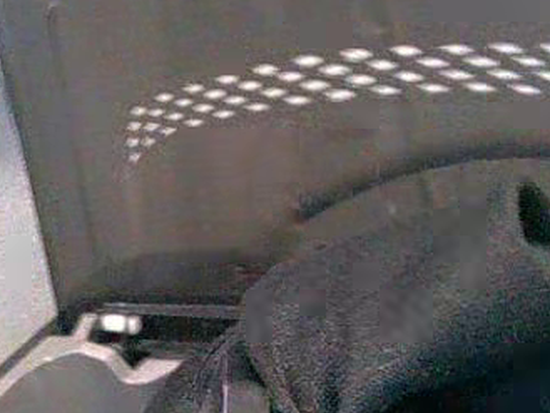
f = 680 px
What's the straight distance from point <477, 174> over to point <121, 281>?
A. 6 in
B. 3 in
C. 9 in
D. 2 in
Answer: C
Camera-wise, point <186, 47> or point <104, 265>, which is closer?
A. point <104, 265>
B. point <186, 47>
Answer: B
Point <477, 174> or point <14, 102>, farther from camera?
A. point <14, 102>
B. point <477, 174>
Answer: A
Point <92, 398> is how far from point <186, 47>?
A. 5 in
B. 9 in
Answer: B
